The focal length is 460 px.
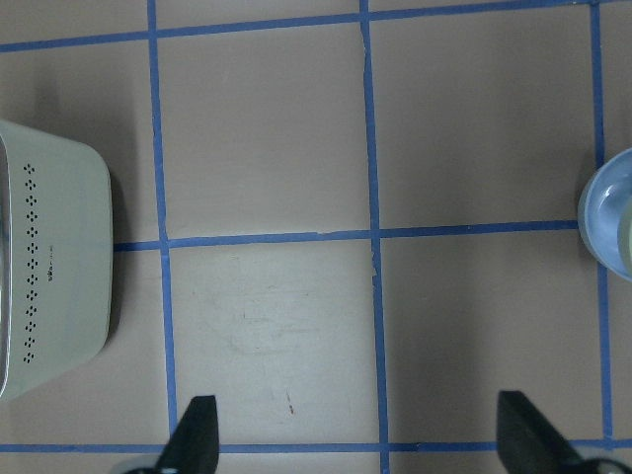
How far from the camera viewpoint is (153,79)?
20.51 inches

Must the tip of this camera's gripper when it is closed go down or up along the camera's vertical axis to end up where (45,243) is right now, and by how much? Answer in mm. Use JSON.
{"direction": "up", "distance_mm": 53}

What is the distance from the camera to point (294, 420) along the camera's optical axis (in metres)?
0.517

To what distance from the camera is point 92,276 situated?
474 millimetres

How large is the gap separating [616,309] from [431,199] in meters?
0.229

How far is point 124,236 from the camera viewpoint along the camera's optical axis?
1.730 ft

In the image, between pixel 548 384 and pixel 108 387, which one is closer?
pixel 548 384

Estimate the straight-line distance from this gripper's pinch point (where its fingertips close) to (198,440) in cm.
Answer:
5.8

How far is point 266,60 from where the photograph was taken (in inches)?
20.11

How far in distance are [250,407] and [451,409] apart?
0.737 ft

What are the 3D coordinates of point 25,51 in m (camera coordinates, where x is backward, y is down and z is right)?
(-0.532, -0.218, -0.342)

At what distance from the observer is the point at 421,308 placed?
19.84 inches

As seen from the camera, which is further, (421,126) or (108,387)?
(108,387)

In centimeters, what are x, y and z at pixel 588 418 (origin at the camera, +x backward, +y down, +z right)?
(-49.3, 19.4, 29.1)

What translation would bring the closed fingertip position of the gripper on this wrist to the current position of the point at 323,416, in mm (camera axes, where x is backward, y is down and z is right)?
(-354, 142, -7)

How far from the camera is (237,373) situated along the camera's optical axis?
0.521 meters

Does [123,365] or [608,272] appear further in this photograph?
[123,365]

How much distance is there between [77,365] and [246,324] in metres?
0.180

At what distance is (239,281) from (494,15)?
0.402 meters

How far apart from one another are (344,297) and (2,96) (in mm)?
463

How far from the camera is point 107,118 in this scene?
0.526m

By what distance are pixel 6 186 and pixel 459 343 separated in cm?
45.6

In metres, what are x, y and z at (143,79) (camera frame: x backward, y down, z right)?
(-0.522, -0.182, -0.199)

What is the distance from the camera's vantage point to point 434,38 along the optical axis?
1.628 feet

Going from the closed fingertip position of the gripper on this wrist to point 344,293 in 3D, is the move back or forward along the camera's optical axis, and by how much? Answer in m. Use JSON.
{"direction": "forward", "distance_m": 0.349}
